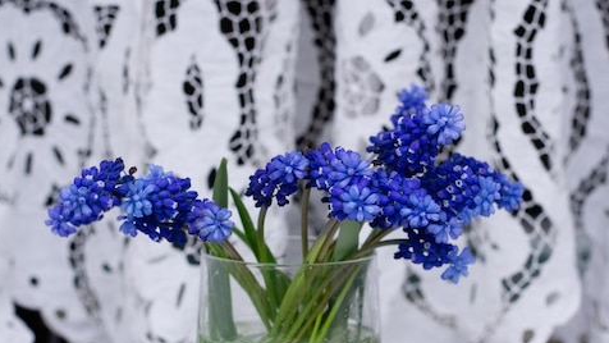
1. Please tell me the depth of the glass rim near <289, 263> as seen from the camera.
Roughly 68.8 cm
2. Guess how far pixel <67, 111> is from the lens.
Roughly 78.8 cm
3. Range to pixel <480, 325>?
Roughly 78.2 cm
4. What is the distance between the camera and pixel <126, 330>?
Roughly 80.3 cm
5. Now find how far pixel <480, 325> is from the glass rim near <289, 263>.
Roughly 13.5 cm
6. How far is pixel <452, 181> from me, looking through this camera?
Roughly 61.9 cm
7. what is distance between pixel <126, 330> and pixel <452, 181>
Roughly 24.8 cm
